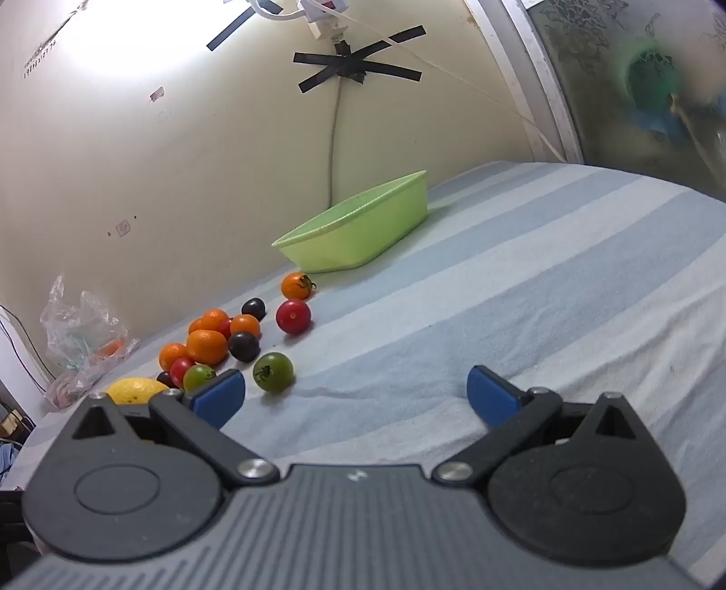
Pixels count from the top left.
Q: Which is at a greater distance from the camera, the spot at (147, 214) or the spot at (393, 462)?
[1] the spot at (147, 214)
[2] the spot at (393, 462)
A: [1]
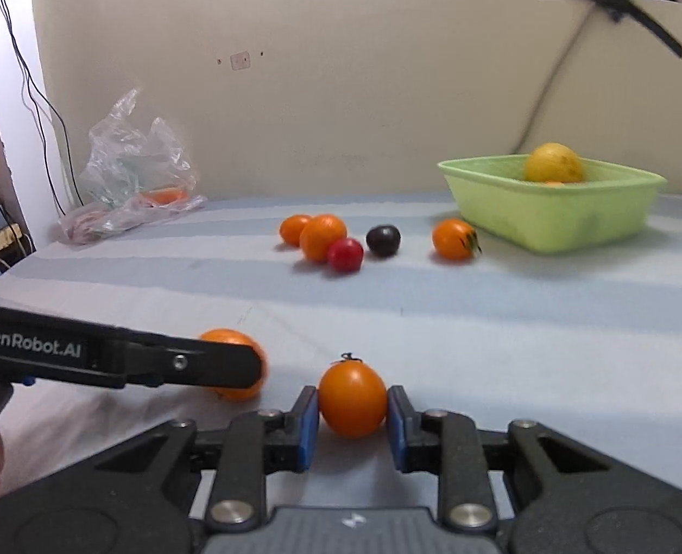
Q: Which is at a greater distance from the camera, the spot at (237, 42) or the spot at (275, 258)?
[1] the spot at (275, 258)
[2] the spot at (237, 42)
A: [2]
